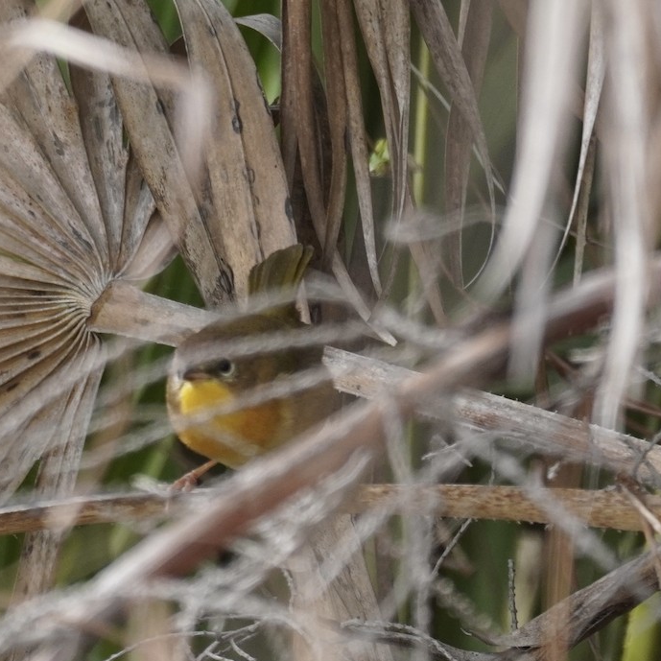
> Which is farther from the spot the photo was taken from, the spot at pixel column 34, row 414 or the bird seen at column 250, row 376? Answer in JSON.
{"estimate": "bird seen at column 250, row 376"}
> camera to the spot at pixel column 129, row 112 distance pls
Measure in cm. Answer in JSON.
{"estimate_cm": 47.7}
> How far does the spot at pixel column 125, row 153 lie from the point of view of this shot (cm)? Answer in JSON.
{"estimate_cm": 48.9}
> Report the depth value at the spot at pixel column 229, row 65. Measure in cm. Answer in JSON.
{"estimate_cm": 47.1}
